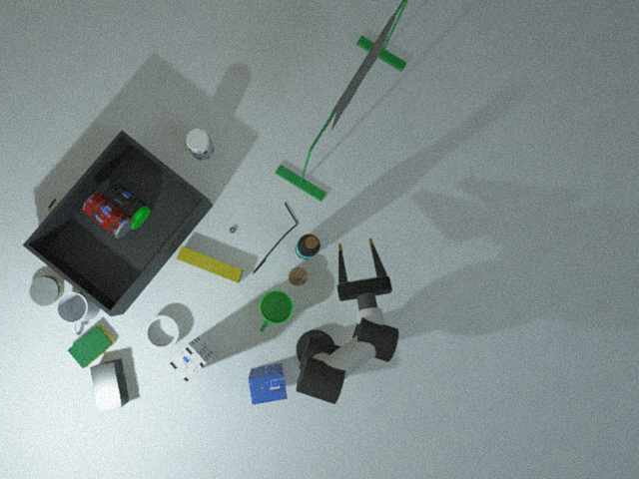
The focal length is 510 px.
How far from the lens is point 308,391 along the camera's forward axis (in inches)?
45.19

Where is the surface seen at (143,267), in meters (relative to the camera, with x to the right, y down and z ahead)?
(-0.504, 0.081, 1.432)

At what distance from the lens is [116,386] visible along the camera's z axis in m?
1.327

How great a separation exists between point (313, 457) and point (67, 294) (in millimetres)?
805

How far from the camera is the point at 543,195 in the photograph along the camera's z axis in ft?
5.143

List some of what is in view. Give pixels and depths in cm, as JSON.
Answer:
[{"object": "can", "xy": [46, 290], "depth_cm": 136.9}, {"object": "mug", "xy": [276, 307], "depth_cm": 145.7}]

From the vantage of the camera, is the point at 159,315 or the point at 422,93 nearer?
the point at 159,315

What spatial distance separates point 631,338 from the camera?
1.552 m

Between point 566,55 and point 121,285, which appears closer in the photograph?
point 121,285

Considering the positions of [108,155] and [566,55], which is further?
[566,55]

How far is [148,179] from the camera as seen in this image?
1456 mm

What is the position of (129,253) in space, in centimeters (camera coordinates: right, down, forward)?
(-54.5, 4.1, 143.2)

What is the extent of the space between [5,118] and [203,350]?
89.4 cm

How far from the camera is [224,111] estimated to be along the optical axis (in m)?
1.499

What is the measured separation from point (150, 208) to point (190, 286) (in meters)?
0.256

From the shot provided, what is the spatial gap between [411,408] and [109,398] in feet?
2.733

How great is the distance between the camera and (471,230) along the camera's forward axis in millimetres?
1537

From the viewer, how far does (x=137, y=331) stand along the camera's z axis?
1417 mm
